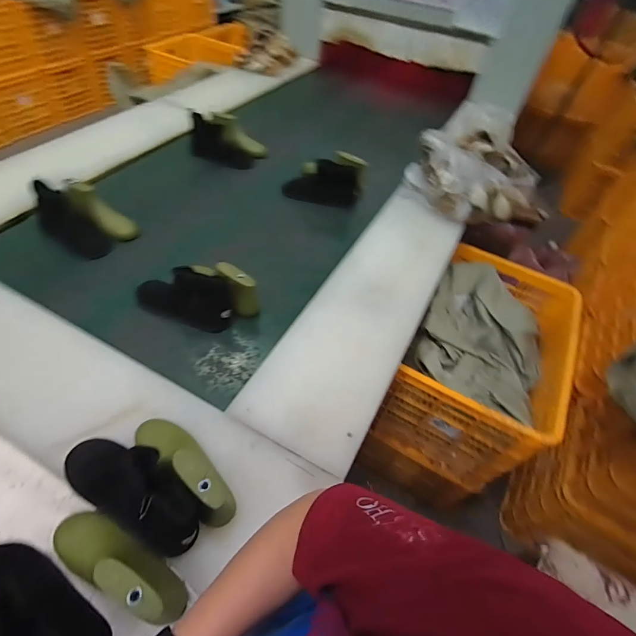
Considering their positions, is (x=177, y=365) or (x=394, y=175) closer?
(x=177, y=365)

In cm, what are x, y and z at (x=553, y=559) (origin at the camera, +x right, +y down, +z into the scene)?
(45.9, 47.5, 70.2)

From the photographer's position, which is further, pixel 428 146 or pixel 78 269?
pixel 428 146

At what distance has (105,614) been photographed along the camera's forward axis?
1.477ft

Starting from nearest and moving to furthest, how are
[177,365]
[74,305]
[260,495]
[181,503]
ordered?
[181,503]
[260,495]
[177,365]
[74,305]

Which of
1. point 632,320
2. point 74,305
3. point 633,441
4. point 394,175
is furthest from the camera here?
point 394,175

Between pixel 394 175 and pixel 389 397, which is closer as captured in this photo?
pixel 389 397

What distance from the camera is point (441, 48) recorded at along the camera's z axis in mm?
1821

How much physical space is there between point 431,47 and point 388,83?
0.250 m

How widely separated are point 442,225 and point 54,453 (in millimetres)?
1027

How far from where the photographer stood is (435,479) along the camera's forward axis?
116.4 cm

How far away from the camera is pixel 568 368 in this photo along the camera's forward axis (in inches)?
38.69

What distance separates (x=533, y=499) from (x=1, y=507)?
1408 millimetres

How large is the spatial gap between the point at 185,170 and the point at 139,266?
2.589 feet

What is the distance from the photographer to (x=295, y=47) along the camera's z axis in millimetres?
2024

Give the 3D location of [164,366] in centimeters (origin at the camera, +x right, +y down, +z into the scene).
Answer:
(-32.8, 10.6, 75.1)

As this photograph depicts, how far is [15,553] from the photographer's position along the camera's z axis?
0.443m

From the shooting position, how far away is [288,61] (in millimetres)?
1995

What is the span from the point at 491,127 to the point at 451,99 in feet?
3.273

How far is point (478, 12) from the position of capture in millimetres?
1685

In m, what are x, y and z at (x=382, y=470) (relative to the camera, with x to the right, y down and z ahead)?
(0.228, 0.550, 1.277)

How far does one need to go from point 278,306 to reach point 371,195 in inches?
36.65

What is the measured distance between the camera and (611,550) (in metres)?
1.067
